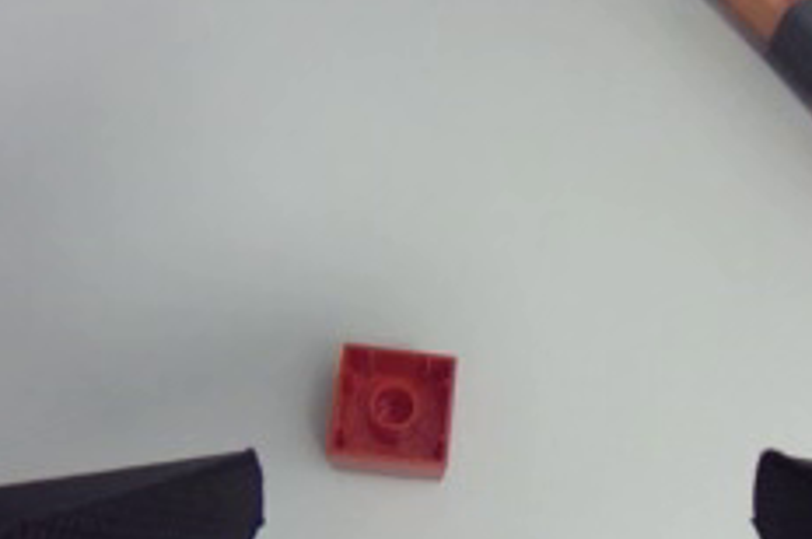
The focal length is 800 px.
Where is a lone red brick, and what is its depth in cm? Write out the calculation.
Position in the image: (393, 407)
Edges: (332, 404), (453, 419)
Size in pixels = √((453 − 332)² + (419 − 404)²) = 122 px
Physical size ≈ 3.4 cm
Depth = focal length × physical size / size in pixels = 800 × 3.4 / 122 = 22.3 cm
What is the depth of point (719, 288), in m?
0.269
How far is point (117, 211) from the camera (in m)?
0.245
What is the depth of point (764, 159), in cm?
30.1
